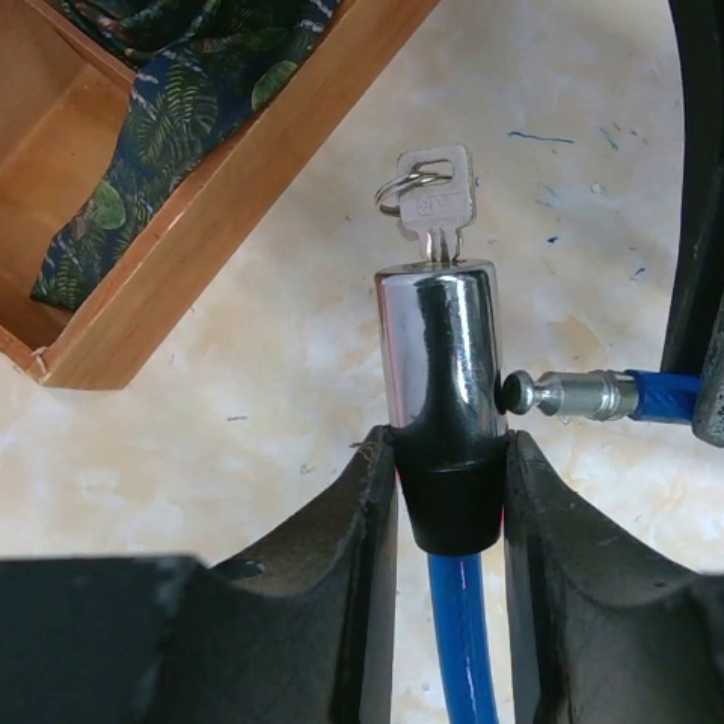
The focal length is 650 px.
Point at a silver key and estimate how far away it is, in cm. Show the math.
Pixel: (436, 207)
Edge pixels: (400, 205), (474, 202)
Size in pixels = sqrt((474 - 400)^2 + (205 - 202)^2) = 74 px
True size: about 1.6 cm
Depth = focal length * true size / size in pixels = 650 * 1.6 / 74 = 14.1 cm
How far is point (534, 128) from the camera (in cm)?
24.4
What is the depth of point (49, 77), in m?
0.230
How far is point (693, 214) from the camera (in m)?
0.133
